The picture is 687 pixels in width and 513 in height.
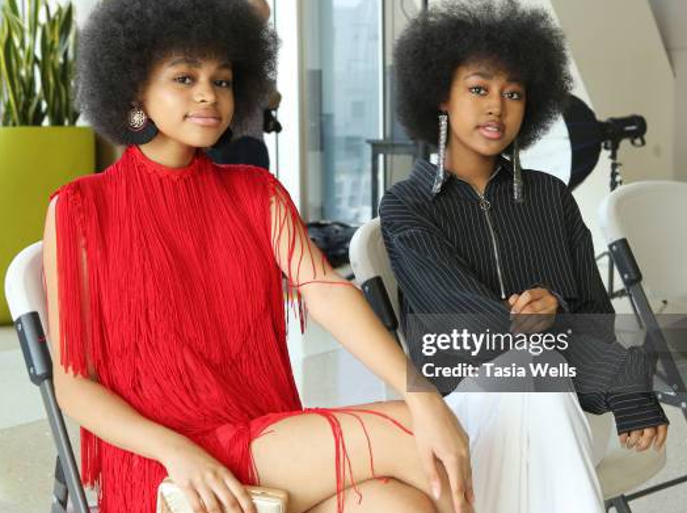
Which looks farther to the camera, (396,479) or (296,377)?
(296,377)

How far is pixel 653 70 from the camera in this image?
7.30m

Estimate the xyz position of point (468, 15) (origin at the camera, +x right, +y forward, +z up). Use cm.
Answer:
(27, 231, 52)

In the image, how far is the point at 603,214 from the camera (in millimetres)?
2454

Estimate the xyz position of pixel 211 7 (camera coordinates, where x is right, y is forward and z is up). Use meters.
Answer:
(-0.21, 1.68, 0.39)

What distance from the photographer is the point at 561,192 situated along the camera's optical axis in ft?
7.18

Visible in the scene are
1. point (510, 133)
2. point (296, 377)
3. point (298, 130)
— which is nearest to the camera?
point (510, 133)

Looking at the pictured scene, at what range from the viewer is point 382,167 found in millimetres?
8087

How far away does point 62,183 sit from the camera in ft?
17.2

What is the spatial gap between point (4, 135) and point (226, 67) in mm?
3717

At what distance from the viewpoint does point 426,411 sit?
140 centimetres

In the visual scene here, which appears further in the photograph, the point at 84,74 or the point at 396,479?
the point at 84,74

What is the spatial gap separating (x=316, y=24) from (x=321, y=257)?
22.3ft

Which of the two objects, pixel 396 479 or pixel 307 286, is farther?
pixel 307 286

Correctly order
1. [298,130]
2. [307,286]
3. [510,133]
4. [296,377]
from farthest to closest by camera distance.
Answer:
[298,130] → [296,377] → [510,133] → [307,286]

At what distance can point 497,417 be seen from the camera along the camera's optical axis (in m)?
1.58

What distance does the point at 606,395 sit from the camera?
1933 mm

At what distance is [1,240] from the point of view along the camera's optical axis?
16.8 ft

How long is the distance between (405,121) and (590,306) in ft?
2.02

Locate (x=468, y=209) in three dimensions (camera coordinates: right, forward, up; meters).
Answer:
(0.25, 2.13, 0.09)

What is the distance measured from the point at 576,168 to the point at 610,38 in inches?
92.0

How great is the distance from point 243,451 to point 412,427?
23 centimetres

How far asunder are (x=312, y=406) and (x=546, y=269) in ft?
5.77
